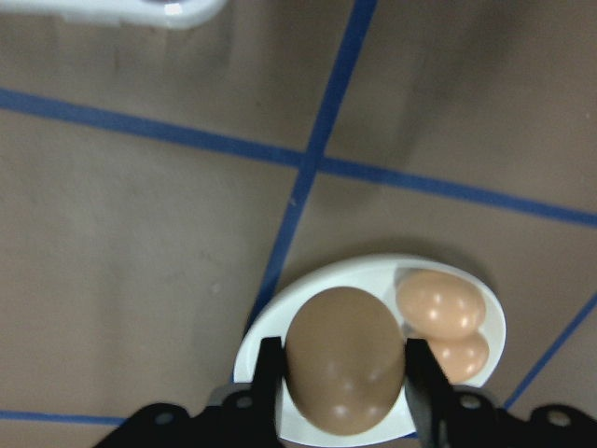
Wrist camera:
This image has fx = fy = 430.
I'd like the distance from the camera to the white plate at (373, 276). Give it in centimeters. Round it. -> 27 cm.
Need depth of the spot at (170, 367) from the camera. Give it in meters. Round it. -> 0.29 m.
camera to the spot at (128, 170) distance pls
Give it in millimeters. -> 216 mm.
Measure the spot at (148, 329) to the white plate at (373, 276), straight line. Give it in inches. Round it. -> 6 in.
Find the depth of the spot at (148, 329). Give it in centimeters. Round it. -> 27 cm.
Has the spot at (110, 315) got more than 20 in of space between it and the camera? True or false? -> False.
